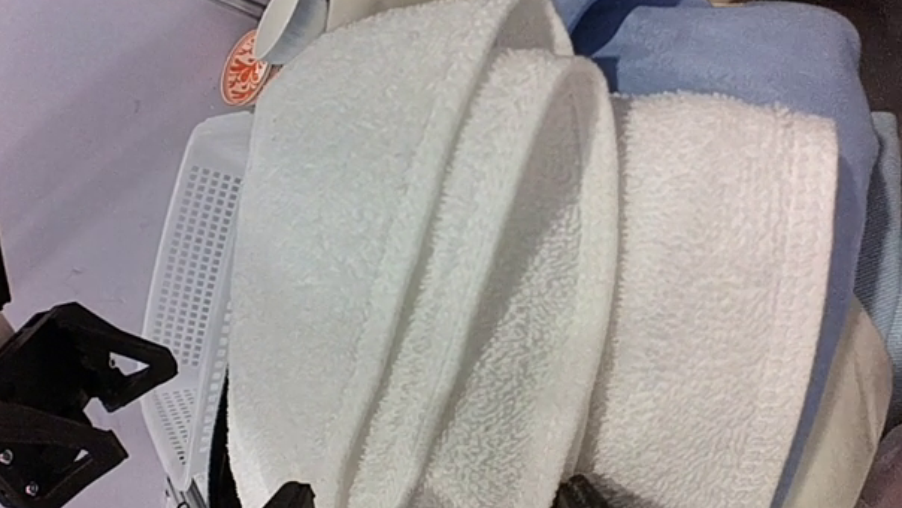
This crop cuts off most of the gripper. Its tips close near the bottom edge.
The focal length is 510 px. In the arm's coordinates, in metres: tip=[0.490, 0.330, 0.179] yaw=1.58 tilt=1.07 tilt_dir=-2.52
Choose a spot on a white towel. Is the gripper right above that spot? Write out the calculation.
White towel: pixel (359, 120)
Spot straight below the gripper: (449, 501)
Offset right in the image ≈ -0.012 m
Offset up in the image ≈ 0.089 m
Image right, in the arm's axes = (cos(yaw), sin(yaw)) = (cos(1.58), sin(1.58)) = (-0.009, 1.000)
Image up, in the arm's axes = (-sin(yaw), cos(yaw)) = (-1.000, -0.009)
Move = offset right × image right + offset up × image up = -0.012 × (-0.009, 1.000) + 0.089 × (-1.000, -0.009) = (-0.089, -0.013) m
Target = tip + move = (0.490, 0.330) + (-0.089, -0.013) = (0.401, 0.317) m
Length of the move = √((-0.089)² + (-0.013)²) = 0.090 m
Lined up (within 0.02 m)? 0.090 ≥ 0.02, so no
